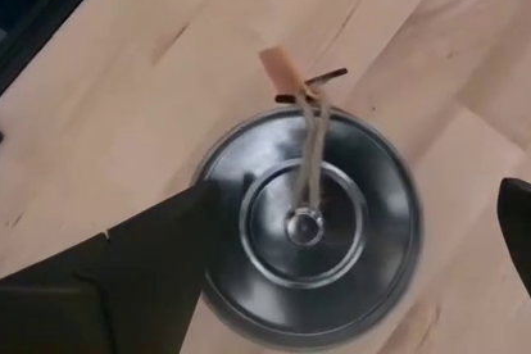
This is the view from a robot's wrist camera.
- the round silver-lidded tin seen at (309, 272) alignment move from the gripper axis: Left 1.7 centimeters, down 8.5 centimeters
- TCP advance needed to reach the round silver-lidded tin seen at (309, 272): 7.3 centimeters
